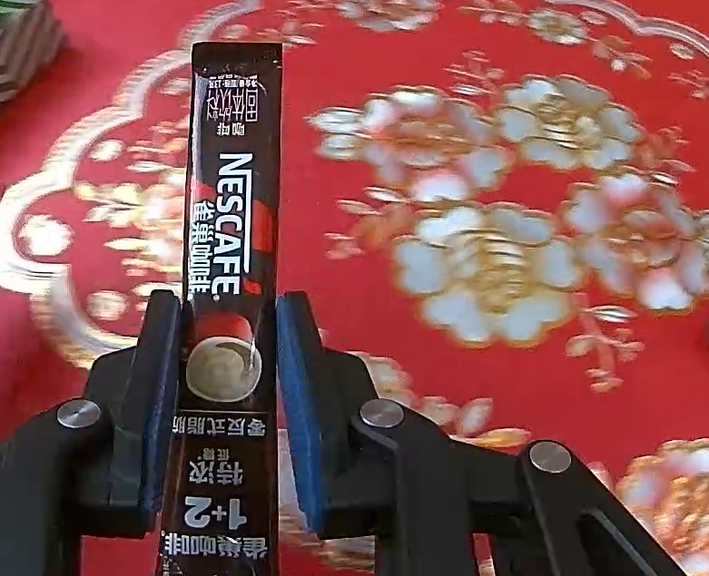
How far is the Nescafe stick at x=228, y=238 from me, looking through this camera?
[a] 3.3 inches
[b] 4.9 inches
b
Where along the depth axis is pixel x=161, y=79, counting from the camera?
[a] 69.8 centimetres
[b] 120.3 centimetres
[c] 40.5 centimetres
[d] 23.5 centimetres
d
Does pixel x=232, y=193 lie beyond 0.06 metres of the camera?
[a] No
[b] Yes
b
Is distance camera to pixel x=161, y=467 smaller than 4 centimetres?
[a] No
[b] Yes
a
